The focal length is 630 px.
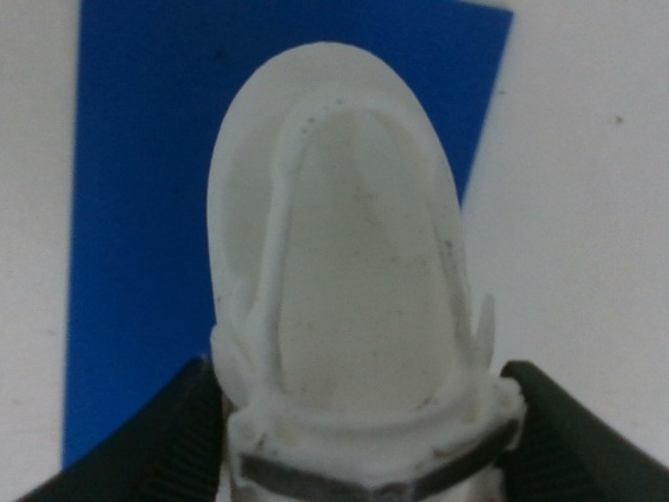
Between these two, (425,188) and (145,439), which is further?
(425,188)

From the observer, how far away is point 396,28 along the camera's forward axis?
154mm

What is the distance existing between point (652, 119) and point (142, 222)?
0.446 feet

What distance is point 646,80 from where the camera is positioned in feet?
0.52

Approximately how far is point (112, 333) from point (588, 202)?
0.14 metres

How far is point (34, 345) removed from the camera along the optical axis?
7.24 inches

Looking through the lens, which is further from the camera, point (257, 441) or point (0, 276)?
point (0, 276)

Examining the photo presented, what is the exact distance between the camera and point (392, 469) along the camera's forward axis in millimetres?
98

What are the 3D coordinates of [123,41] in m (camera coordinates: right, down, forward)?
(-0.053, -0.053, 0.159)

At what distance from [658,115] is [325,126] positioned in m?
0.09

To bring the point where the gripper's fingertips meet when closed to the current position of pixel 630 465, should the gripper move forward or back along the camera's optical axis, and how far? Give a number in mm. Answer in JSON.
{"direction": "back", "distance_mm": 36}

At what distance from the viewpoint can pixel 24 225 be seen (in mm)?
174

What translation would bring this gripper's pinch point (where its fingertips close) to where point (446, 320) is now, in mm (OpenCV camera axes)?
(27, -12, 58)

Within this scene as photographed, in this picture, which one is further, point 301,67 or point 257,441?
point 301,67

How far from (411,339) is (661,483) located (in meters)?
0.04

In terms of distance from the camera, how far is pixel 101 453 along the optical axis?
84mm

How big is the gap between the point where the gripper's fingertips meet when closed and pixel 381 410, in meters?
0.01

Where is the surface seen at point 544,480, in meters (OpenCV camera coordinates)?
(0.032, 0.035, 0.097)

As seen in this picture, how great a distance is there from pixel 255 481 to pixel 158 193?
3.75 inches

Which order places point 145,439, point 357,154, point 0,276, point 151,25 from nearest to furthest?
point 145,439
point 357,154
point 151,25
point 0,276

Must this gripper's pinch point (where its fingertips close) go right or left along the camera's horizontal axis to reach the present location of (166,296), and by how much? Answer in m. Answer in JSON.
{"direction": "left", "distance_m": 0.052}

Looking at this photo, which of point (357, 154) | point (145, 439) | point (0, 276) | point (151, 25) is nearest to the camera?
point (145, 439)

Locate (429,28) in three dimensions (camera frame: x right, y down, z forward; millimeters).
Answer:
(23, -54, 154)

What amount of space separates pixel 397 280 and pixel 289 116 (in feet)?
0.15

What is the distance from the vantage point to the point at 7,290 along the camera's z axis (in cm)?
18.0

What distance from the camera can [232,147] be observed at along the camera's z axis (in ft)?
0.51

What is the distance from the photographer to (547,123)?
0.529 feet
